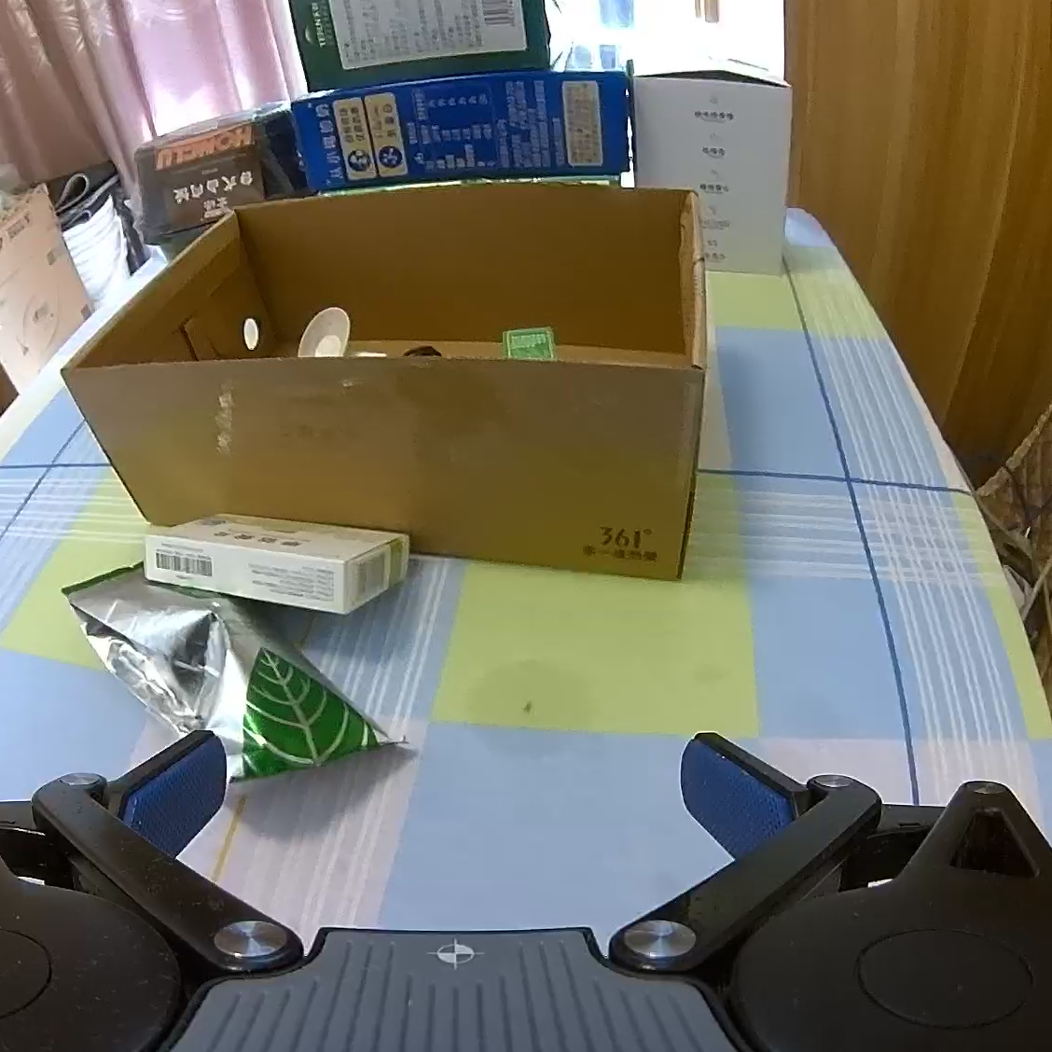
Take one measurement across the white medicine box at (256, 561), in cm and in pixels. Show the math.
True size ≈ 13.3 cm
Opposite edges: (145, 549), (402, 577)
Apparent size = √((402 − 145)² + (577 − 549)²) = 259 px
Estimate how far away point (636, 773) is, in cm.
27.8
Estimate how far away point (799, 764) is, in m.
0.266
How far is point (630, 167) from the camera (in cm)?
50.2
